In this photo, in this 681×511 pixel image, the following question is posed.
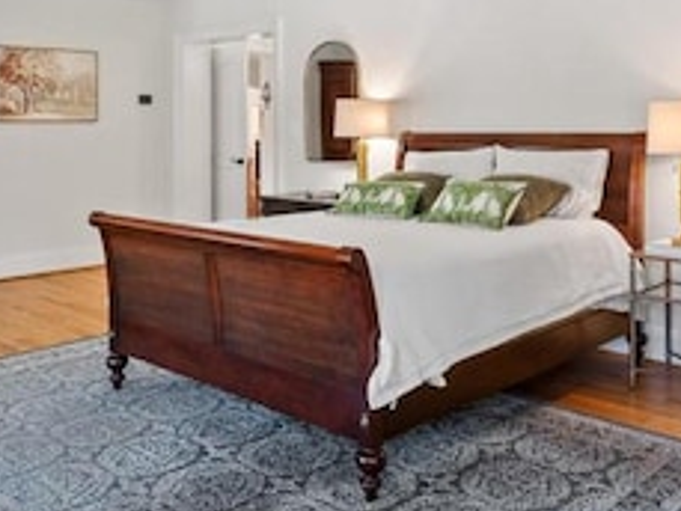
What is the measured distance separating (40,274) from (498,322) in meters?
4.44

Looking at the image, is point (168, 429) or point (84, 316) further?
point (84, 316)

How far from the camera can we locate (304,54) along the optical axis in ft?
20.0

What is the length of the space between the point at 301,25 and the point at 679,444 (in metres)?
3.90

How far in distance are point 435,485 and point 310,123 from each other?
11.8 ft

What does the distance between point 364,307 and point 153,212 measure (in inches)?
200

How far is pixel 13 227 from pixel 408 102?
3265 mm

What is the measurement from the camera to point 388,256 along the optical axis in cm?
316

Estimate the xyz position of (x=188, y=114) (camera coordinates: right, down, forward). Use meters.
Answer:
(-1.35, -1.26, 7.46)

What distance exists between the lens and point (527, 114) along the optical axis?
487 cm

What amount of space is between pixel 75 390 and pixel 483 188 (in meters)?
2.09

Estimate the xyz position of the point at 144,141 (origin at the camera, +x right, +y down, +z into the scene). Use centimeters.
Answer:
(-172, -102, 739)

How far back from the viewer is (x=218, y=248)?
131 inches

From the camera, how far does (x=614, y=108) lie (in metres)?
4.52

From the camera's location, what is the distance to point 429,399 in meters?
3.19

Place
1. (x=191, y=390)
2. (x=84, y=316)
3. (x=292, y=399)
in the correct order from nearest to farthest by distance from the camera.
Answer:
(x=292, y=399) < (x=191, y=390) < (x=84, y=316)

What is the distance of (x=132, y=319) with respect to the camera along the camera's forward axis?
12.9ft

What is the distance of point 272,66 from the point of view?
276 inches

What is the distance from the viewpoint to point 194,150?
7.59 meters

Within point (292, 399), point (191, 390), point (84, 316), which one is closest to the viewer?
point (292, 399)

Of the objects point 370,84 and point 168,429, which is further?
point 370,84

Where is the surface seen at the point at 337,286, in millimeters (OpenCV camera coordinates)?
(-16, 90, 2944)
